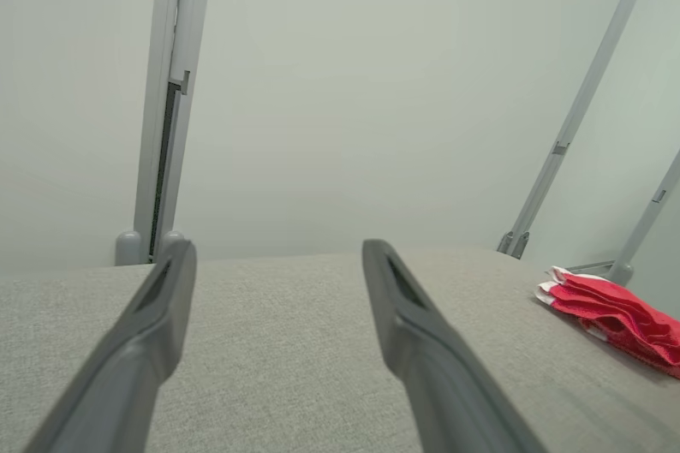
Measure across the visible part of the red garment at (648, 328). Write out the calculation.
Physical size ≈ 4.9 cm
Endpoints: (632, 356), (658, 312)
Size in pixels = √((658 − 632)² + (356 − 312)²) = 51 px
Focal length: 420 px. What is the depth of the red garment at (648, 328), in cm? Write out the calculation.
Distance = focal length × physical size ÷ size in pixels = 420 × 4.9 ÷ 51 = 40.4 cm
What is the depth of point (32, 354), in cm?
24.8
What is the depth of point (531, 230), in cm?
117.6
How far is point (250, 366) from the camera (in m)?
0.274
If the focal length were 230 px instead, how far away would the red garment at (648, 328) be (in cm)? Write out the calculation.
Distance = focal length × physical size ÷ size in pixels = 230 × 4.9 ÷ 51 = 22.1 cm
